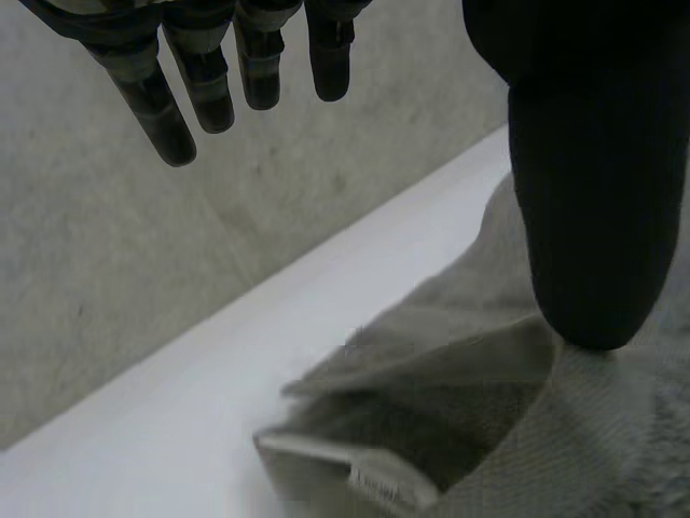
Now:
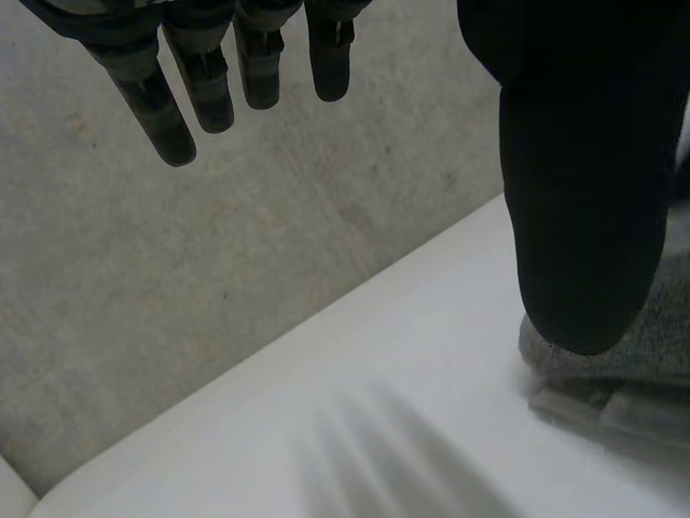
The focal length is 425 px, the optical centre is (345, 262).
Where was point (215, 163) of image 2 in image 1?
[67, 156]
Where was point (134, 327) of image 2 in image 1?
out of view
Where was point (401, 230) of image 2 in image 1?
[289, 235]
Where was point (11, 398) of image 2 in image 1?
out of view
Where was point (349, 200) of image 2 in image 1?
[231, 202]
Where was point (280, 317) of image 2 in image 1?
[151, 333]
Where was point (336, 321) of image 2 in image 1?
[213, 333]
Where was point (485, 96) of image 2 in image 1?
[373, 101]
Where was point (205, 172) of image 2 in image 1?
[54, 166]
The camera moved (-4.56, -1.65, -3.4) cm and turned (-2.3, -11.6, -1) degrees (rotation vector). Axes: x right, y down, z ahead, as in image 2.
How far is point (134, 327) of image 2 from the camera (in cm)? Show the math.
Same point in image 1: out of view, so can't triangulate
Depth by eye ≈ 61.0 cm
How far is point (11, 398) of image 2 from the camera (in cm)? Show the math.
Same point in image 1: out of view, so can't triangulate
Depth by eye ≈ 57.4 cm
